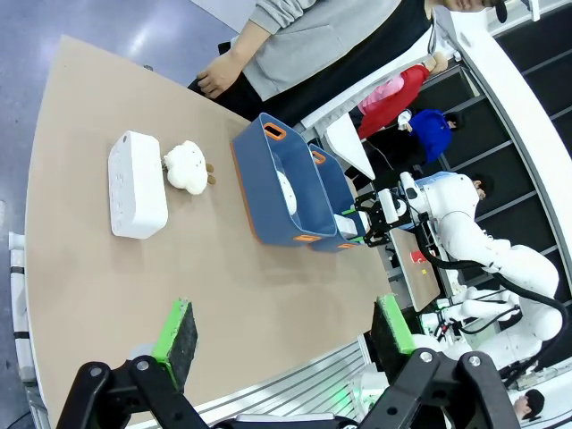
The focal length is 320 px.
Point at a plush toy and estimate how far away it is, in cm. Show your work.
Location: (188, 167)
Edge pixels: (172, 148), (203, 190)
Size in the image = √((203 - 172)² + (190 - 148)²) = 52 px
Actual size ≈ 8.5 cm
Distance from the camera = focal length · actual size / size in the image = 320 · 8.5 / 52 = 52.3 cm
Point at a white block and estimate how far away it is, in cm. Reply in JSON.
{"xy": [138, 200], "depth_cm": 35.1}
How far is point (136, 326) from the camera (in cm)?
35.8
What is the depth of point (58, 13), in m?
1.262
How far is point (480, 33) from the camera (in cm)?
407.9
